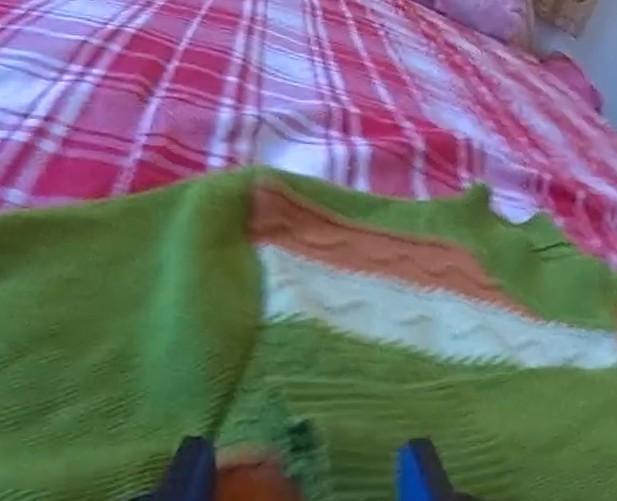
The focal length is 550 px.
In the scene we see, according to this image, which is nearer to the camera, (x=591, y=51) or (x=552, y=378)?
(x=552, y=378)

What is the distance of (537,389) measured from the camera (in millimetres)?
177

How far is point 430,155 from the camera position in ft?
1.077

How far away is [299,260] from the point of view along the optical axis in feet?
0.653

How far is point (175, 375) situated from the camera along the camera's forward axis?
0.433 feet

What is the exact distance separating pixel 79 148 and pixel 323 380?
0.476 feet

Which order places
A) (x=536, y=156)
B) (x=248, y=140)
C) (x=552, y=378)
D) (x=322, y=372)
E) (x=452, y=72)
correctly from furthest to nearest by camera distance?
(x=452, y=72)
(x=536, y=156)
(x=248, y=140)
(x=552, y=378)
(x=322, y=372)

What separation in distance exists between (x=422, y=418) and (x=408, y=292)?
0.230 ft

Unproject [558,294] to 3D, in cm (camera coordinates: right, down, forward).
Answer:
(12.8, 2.0, 25.7)

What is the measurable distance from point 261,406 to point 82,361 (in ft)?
0.157

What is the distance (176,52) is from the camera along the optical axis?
33.5 centimetres

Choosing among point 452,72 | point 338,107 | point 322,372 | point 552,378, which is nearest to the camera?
point 322,372

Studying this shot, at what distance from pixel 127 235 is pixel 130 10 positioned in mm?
282

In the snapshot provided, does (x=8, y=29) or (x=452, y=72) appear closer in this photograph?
(x=8, y=29)

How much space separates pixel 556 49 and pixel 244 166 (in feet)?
6.007

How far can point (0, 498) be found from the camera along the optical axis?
0.083m

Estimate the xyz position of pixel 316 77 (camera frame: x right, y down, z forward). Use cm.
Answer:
(0.6, -13.2, 39.7)

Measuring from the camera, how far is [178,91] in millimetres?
285

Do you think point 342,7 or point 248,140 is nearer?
point 248,140

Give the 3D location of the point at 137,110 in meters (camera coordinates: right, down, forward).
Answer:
(-0.084, -0.071, 0.254)

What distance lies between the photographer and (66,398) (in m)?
0.118

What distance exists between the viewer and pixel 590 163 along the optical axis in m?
0.601

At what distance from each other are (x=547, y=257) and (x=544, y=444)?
151 mm
